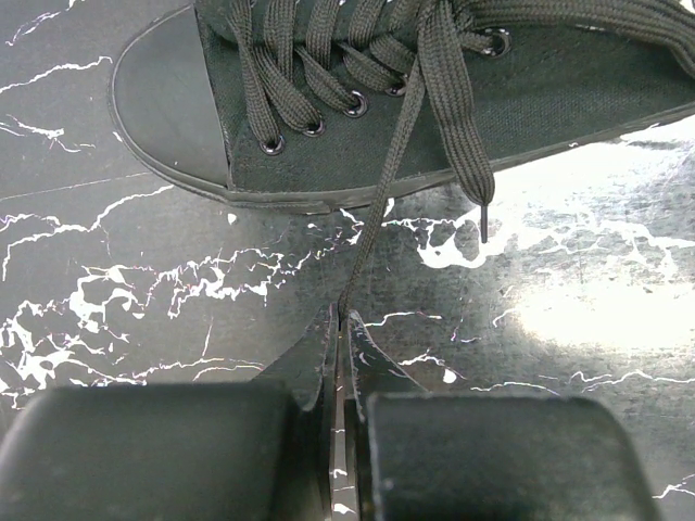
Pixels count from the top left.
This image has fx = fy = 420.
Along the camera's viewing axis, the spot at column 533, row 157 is 15.6 cm out.
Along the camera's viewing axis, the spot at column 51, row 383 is 24.0 cm out.
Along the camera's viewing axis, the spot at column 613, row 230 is 17.0 cm out.
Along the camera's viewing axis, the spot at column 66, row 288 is 22.9 cm out.
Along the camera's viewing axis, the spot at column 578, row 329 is 17.8 cm out.
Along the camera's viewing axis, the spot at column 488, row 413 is 3.3 cm out.
